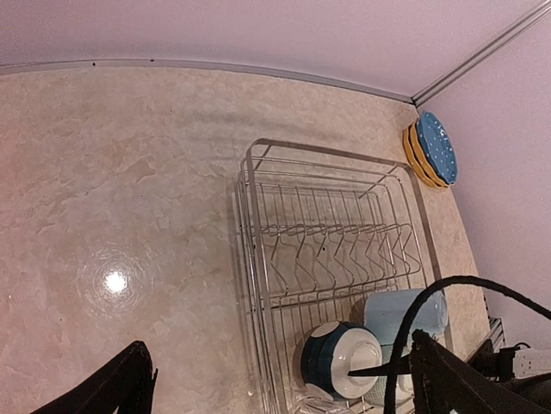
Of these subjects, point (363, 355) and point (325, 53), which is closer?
point (363, 355)

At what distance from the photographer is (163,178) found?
38.9 centimetres

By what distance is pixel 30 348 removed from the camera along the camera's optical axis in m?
0.237

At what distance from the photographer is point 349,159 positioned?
58.0cm

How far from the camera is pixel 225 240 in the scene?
401mm

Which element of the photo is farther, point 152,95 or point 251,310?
point 152,95

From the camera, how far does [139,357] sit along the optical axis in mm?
86

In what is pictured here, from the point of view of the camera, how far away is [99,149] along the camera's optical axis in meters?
0.356

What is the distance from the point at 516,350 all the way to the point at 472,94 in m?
0.711

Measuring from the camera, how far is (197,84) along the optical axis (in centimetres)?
47.0

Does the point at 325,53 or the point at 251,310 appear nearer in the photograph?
the point at 251,310

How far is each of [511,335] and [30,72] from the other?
1298mm

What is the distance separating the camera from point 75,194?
0.323 m

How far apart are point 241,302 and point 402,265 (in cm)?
34.0

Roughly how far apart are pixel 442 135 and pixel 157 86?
707mm

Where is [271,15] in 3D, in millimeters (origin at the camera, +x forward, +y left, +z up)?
(451, 8, 330)

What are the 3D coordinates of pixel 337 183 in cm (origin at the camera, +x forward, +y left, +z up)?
(54.2, -11.1, 4.4)

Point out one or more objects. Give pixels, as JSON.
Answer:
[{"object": "mug", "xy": [398, 312]}, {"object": "black cable", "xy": [405, 336]}]
